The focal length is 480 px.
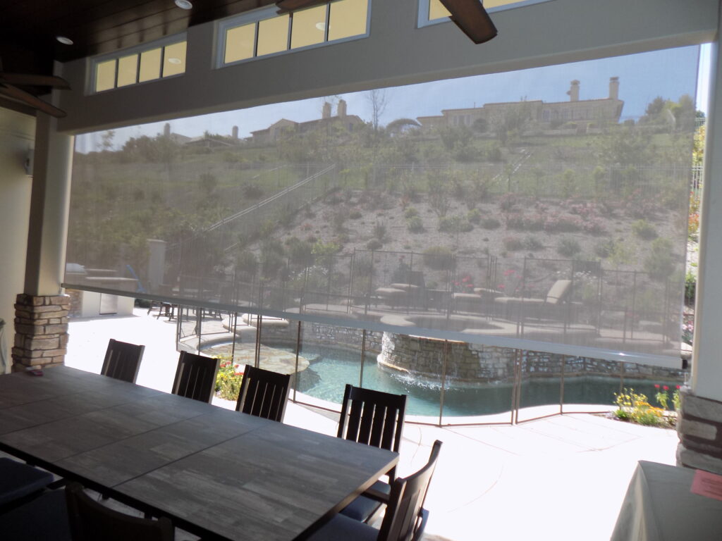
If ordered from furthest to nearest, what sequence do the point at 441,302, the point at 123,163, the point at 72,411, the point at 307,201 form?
the point at 123,163 > the point at 307,201 > the point at 441,302 > the point at 72,411

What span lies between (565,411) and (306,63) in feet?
18.8

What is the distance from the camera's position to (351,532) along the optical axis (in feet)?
6.41

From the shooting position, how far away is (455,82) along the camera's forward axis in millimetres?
3066

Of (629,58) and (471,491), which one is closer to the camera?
(629,58)

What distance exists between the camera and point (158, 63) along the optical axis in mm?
4445

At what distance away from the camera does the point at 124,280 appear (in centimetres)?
473

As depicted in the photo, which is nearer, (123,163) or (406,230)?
(406,230)

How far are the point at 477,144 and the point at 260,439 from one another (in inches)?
82.5

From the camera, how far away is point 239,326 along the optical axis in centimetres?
1178

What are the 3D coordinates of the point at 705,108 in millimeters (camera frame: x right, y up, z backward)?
(1747, 824, -2436)

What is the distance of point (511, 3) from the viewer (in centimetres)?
284

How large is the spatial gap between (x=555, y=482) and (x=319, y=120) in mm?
3278

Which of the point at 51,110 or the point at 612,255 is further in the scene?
the point at 51,110

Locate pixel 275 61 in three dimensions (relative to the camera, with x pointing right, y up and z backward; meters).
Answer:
(-0.66, 1.62, -3.71)

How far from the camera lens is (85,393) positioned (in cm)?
278

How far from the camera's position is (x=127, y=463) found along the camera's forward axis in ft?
6.09

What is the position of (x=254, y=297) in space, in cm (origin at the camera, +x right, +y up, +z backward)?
(-85, -22, -384)

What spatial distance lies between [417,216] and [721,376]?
1.81 m

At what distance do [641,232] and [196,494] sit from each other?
2423 mm

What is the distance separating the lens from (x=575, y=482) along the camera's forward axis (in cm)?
370

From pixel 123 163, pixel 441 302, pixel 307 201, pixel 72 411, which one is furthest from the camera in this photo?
pixel 123 163

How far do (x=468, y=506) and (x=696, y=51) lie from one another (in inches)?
115
